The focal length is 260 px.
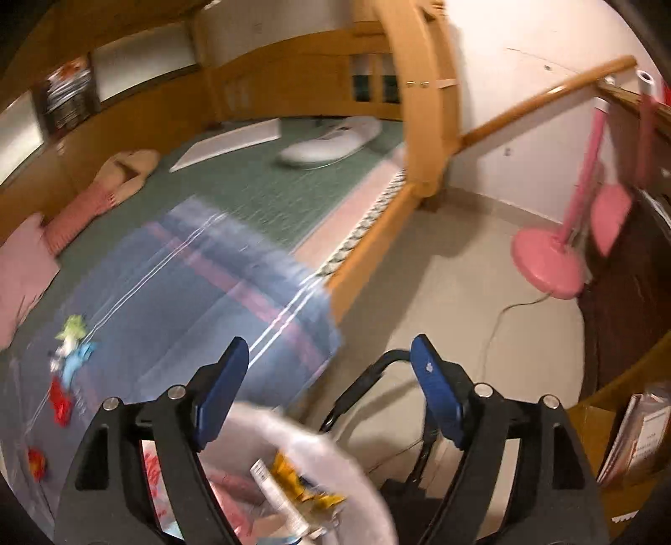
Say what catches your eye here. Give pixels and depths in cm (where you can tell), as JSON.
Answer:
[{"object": "yellow wrapper", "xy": [301, 482]}, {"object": "bin", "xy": [348, 465], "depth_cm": 15.4}, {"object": "pink stand", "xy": [550, 260], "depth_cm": 76.3}]

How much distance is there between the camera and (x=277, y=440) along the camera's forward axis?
0.579ft

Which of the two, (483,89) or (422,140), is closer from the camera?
(422,140)

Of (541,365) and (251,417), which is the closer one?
(251,417)

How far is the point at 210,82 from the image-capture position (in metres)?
1.22

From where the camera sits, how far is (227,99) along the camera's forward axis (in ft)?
4.23

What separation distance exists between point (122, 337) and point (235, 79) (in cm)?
151.1

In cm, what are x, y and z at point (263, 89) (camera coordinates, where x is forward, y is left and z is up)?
(111.1, 37.5, 99.8)

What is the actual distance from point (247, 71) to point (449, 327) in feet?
5.17

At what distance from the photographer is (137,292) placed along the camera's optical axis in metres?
0.40

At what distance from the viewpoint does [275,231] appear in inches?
19.03

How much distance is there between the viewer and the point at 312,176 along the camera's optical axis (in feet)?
2.07

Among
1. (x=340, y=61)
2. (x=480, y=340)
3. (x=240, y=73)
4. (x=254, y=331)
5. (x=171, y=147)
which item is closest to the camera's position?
(x=254, y=331)

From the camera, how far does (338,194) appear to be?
1.827 ft

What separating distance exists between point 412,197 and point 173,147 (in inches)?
58.90

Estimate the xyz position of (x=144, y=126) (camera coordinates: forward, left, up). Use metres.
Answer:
(1.039, 1.106, 0.864)

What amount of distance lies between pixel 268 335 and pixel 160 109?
5.323ft

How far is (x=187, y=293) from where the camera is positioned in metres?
0.39
